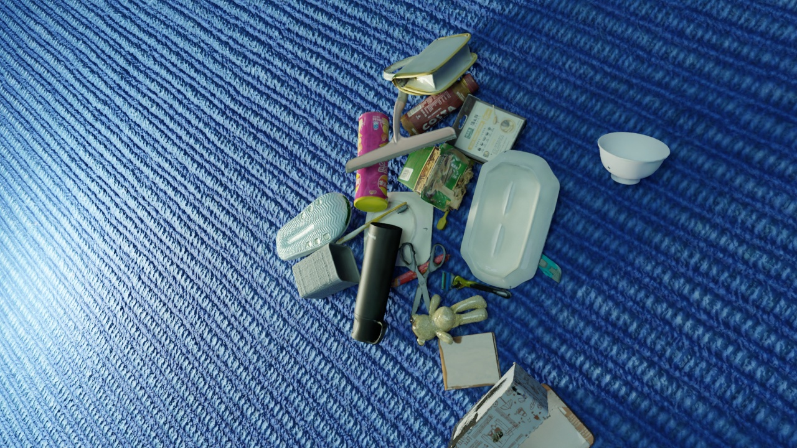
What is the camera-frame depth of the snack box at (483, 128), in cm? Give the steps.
Edge pixels: (454, 120), (513, 145)
True size across the view ~ 12.7 cm
Size in the image = sqrt((513 - 454)**2 + (145 - 120)**2) = 64 px
Focal length ~ 570 px
Distance = focal length * true size / size in the image = 570 * 12.7 / 64 = 113.1 cm
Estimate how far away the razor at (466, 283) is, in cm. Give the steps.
Edge pixels: (450, 282), (511, 294)
True size across the view ~ 12.2 cm
Size in the image = sqrt((511 - 450)**2 + (294 - 282)**2) = 62 px
Distance = focal length * true size / size in the image = 570 * 12.2 / 62 = 112.2 cm
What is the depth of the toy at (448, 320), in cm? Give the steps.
Edge pixels: (410, 320), (487, 317)
True size across the view ~ 15.0 cm
Size in the image = sqrt((487 - 410)**2 + (320 - 317)**2) = 77 px
Distance = focal length * true size / size in the image = 570 * 15.0 / 77 = 111.0 cm
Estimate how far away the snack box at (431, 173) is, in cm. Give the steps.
Edge pixels: (405, 161), (465, 192)
True size across the view ~ 13.5 cm
Size in the image = sqrt((465 - 405)**2 + (192 - 161)**2) = 68 px
Distance = focal length * true size / size in the image = 570 * 13.5 / 68 = 113.2 cm
